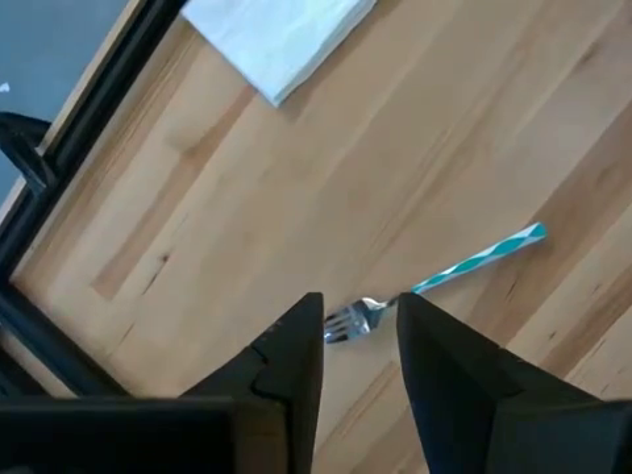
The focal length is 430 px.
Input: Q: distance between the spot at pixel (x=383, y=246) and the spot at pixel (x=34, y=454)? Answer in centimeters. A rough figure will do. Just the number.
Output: 30
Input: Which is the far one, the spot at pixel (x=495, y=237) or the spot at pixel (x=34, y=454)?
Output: spot at pixel (x=495, y=237)
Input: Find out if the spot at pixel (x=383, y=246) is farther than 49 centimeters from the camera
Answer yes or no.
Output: No.
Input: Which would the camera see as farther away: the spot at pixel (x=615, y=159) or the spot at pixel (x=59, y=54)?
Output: spot at pixel (x=59, y=54)
